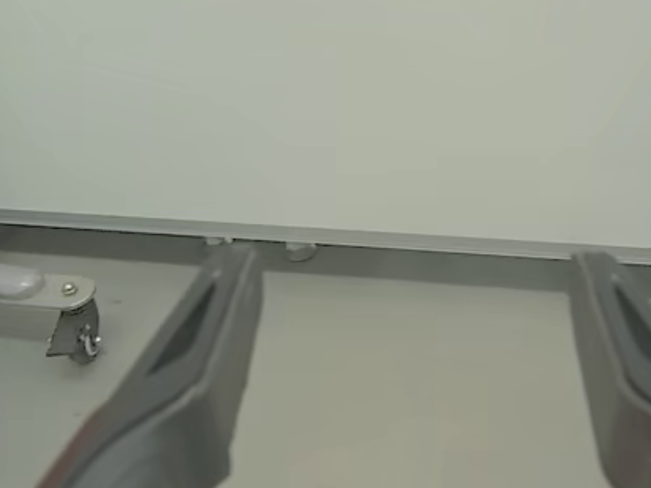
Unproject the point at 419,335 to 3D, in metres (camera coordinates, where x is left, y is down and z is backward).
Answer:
(-0.095, 0.090, -0.770)

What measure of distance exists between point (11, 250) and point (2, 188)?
5.11 inches

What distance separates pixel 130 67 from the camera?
0.725 metres

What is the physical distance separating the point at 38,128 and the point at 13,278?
151 millimetres

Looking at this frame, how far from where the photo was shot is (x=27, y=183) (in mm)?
834

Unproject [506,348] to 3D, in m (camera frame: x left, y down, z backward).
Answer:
(-0.174, 0.100, -0.737)

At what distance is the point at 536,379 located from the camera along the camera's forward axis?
0.698 meters

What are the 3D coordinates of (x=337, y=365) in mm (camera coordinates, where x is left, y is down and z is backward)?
(-13, 116, -750)

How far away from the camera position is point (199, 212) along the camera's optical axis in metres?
0.802

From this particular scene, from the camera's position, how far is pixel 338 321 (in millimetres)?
803

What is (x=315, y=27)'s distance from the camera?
657 millimetres

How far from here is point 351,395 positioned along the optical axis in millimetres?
715

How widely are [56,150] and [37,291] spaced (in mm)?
142

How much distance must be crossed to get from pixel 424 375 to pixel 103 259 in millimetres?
412

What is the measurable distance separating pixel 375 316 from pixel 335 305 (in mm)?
47

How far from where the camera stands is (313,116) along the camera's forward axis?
70.7cm

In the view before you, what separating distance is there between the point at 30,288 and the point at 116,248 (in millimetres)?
154

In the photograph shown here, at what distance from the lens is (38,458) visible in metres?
0.708
